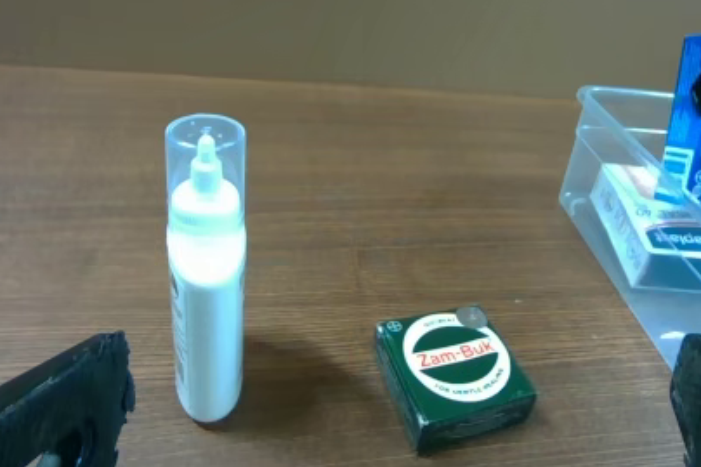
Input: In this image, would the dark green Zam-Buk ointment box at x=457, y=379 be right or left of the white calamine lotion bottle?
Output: right
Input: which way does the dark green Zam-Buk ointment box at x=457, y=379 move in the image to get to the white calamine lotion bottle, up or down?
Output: up
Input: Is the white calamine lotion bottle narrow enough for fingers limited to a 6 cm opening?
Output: yes
